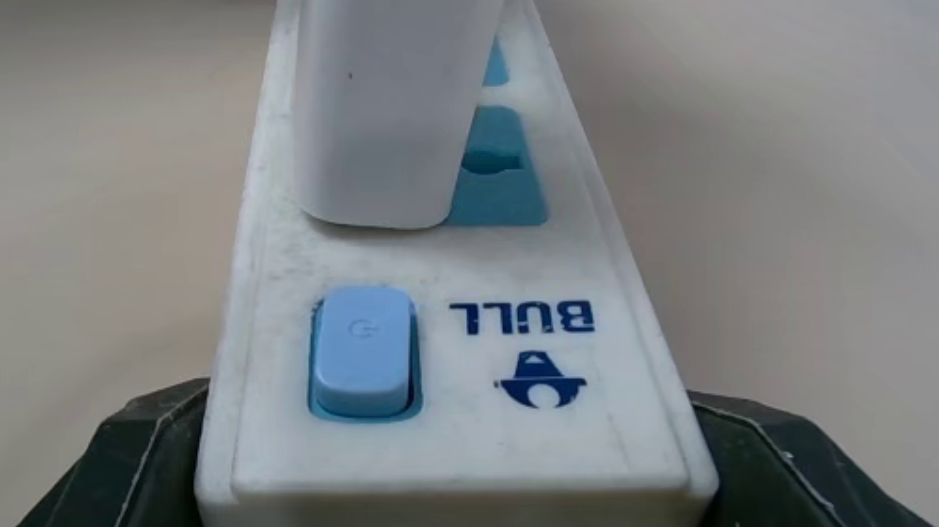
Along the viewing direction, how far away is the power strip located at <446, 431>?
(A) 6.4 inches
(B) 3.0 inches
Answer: (B) 3.0 inches
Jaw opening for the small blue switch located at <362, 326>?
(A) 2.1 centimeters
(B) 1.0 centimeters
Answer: (B) 1.0 centimeters
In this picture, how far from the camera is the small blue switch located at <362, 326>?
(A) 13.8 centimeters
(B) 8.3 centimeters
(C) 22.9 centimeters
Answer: (B) 8.3 centimeters
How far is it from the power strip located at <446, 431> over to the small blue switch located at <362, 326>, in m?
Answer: 0.015 meters
